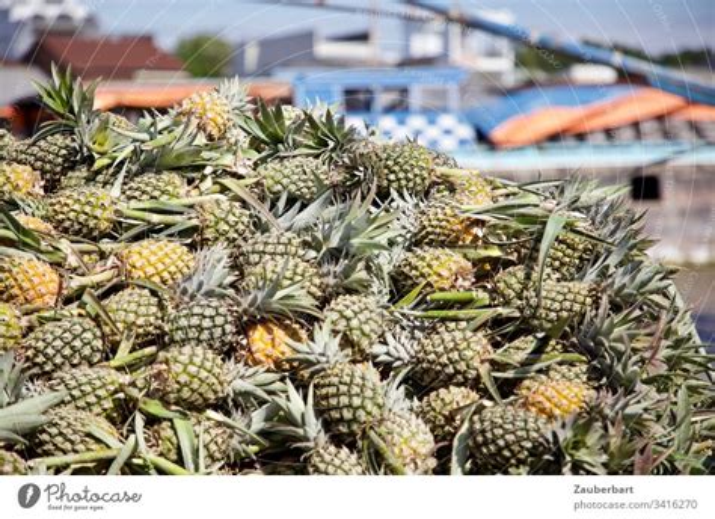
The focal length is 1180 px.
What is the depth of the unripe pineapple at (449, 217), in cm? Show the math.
Edges: (416, 224), (477, 224)
Physical span ≈ 15.4 cm
Apparent span = 477 - 416 = 61 px
Depth = focal length * physical span / apparent span = 1180 * 15.4 / 61 = 297.9 cm
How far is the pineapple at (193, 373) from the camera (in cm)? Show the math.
Edges: (150, 377), (228, 377)
Physical span ≈ 17.3 cm
Apparent span = 228 - 150 = 78 px
Depth = focal length * physical span / apparent span = 1180 * 17.3 / 78 = 261.7 cm
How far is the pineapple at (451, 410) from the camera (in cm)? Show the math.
Edges: (474, 390), (436, 441)
Physical span ≈ 14.4 cm
Apparent span = sqrt((474 - 436)^2 + (441 - 390)^2) = 64 px
Depth = focal length * physical span / apparent span = 1180 * 14.4 / 64 = 265.5 cm
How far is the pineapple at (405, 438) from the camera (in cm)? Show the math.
Edges: (405, 410), (405, 474)
Physical span ≈ 14.0 cm
Apparent span = 474 - 410 = 64 px
Depth = focal length * physical span / apparent span = 1180 * 14.0 / 64 = 258.1 cm
